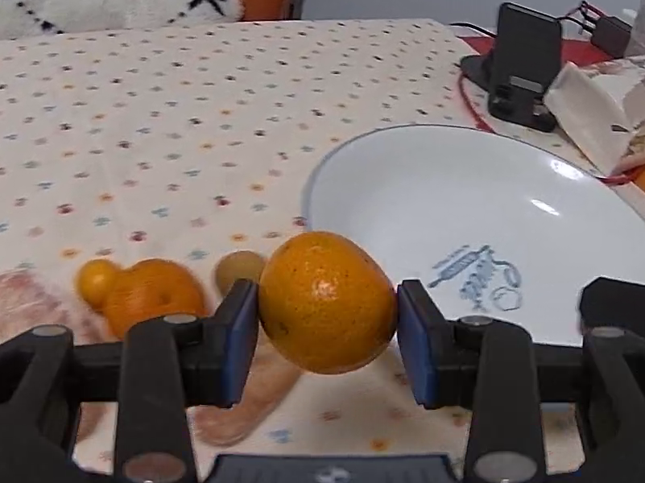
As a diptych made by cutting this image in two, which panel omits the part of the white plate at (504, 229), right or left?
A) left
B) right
A
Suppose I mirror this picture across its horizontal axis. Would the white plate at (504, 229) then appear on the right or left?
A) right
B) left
A
